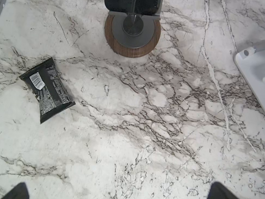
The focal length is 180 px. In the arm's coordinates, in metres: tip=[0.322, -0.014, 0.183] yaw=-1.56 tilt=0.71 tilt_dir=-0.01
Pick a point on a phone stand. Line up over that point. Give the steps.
Phone stand: pixel (132, 33)
Where the gripper would land: (112, 158)
Gap right in the picture ~ 0.031 m
Gap up in the picture ~ 0.180 m
Picture right, in the arm's axes = (cos(yaw), sin(yaw)) = (cos(-1.56), sin(-1.56)) = (0.011, -1.000)
Picture up, in the arm's axes = (-sin(yaw), cos(yaw)) = (1.000, 0.011)
Move = gap right * picture right + gap up * picture up = 0.031 * (0.011, -1.000) + 0.180 * (1.000, 0.011) = (0.180, -0.029) m
Goal = tip + move = (0.322, -0.014) + (0.180, -0.029) = (0.502, -0.043) m
Length of the move = sqrt(0.180**2 + (-0.029)**2) = 0.182 m
Lined up to begin with (within 0.02 m)? 0.182 >= 0.02, so no
